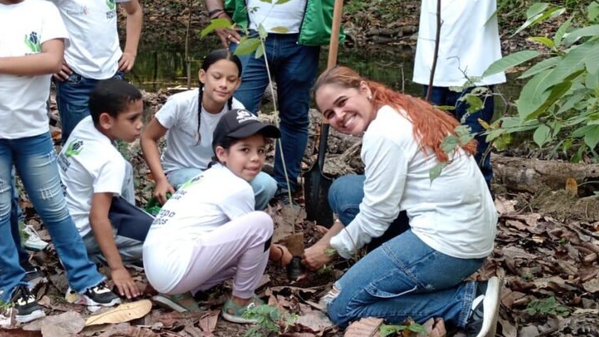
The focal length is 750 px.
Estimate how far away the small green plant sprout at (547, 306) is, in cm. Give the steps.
Opposite edges: (525, 310), (567, 307)
Real size ≈ 17.8 cm
Size in the image = √((567 - 525)² + (310 - 307)²) = 42 px
Depth = focal length · real size / size in the image = 750 · 17.8 / 42 = 317.9 cm
